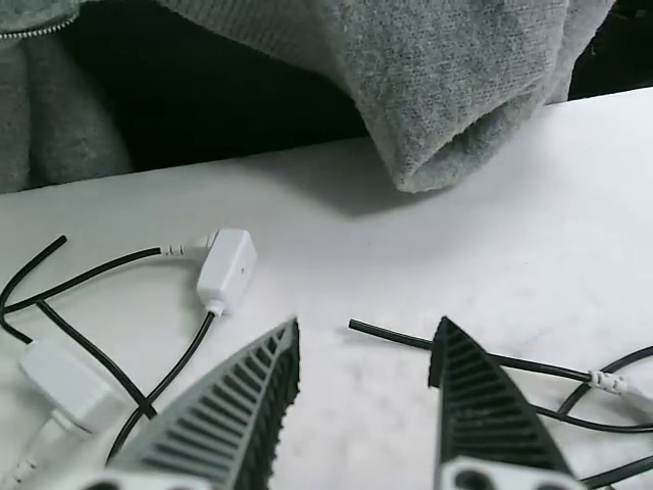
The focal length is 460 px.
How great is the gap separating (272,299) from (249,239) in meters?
0.038

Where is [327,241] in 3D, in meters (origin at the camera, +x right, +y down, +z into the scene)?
(0.005, 0.000, 0.289)

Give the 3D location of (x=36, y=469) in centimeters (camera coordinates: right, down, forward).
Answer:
(-12.9, 10.4, 21.0)

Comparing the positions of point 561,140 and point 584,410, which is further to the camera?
point 561,140

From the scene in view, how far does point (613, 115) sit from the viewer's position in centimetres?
35.8

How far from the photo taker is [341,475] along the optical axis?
205 millimetres

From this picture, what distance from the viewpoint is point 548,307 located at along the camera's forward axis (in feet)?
0.815

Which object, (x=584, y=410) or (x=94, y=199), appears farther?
(x=94, y=199)

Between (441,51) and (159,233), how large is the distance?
0.683 ft

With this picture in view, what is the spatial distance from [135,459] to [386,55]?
0.242 metres

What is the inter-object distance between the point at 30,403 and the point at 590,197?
353mm

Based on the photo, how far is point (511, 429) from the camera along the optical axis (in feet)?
0.263

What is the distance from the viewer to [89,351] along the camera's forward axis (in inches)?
10.04

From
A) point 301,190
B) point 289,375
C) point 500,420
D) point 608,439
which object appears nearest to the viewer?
point 500,420

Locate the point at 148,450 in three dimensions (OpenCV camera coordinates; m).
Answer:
(-0.030, 0.037, 0.082)

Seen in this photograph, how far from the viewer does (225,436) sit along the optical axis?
0.089 meters

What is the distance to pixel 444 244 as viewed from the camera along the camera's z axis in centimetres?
27.8

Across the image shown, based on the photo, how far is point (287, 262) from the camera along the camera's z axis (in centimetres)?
28.1

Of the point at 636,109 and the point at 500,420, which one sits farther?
the point at 636,109

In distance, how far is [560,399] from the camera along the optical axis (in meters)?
0.219

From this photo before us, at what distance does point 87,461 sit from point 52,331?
0.089 m

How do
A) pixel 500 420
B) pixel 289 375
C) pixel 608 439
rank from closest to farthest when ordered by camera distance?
pixel 500 420 → pixel 289 375 → pixel 608 439

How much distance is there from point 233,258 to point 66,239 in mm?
138
